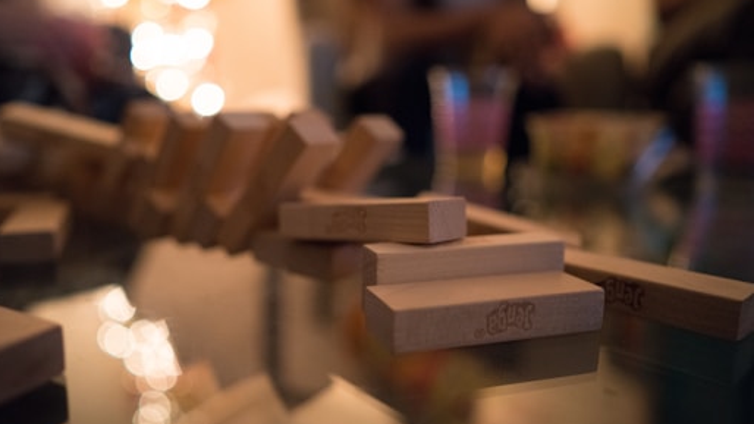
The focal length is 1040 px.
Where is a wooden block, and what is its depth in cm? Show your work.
Position in the image: (481, 310)
Edge pixels: (367, 316), (602, 301)
Apparent size = sqrt((602 - 367)^2 + (316 - 301)^2) = 235 px
True size: about 7.5 cm
Depth = focal length * true size / apparent size = 1040 * 7.5 / 235 = 33.2 cm
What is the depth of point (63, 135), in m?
0.476
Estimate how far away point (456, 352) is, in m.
0.327
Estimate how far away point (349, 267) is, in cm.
39.4
